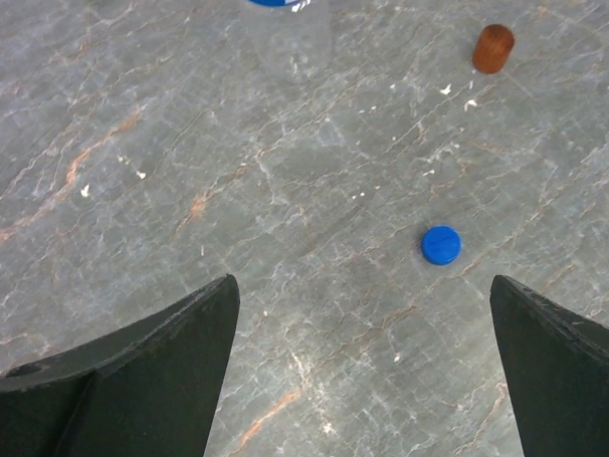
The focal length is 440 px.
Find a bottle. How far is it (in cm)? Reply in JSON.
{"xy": [283, 16], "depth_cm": 28.9}
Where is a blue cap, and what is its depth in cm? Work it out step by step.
Location: (441, 241)
Edges: (421, 246), (460, 246)
Size in pixels = 460 - 421 = 39 px
Physical size ≈ 3.0 cm
Distance = focal length × physical size / size in pixels = 440 × 3.0 / 39 = 33.8 cm
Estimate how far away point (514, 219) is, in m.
0.35
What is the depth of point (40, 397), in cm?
5.9
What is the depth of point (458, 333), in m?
0.33
